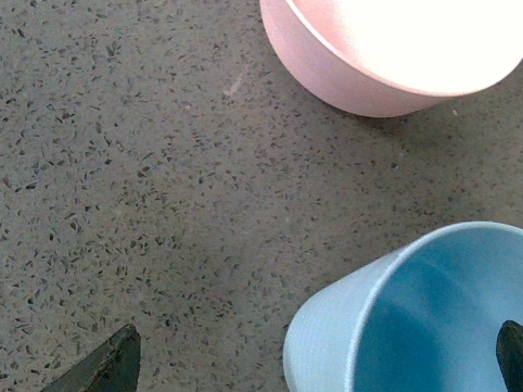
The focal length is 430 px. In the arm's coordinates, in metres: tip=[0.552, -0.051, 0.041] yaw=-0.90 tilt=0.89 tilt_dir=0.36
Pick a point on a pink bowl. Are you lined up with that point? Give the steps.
Pink bowl: at (335, 74)
Going straight down, the gripper lands at: (315, 334)
Gap right in the picture ≈ 0.023 m
Gap up in the picture ≈ 0.098 m
Picture right, in the arm's axes = (cos(yaw), sin(yaw)) = (cos(-0.90), sin(-0.90)) = (0.622, -0.783)
Picture up, in the arm's axes = (-sin(yaw), cos(yaw)) = (0.783, 0.622)
Move = gap right · picture right + gap up · picture up = 0.023 · (0.622, -0.783) + 0.098 · (0.783, 0.622) = (0.091, 0.043) m
New position = tip + move = (0.552, -0.051) + (0.091, 0.043) = (0.643, -0.008) m
Distance to move = √(0.091² + 0.043²) = 0.101 m
Lined up (within 0.02 m)? 0.101 ≥ 0.02, so no
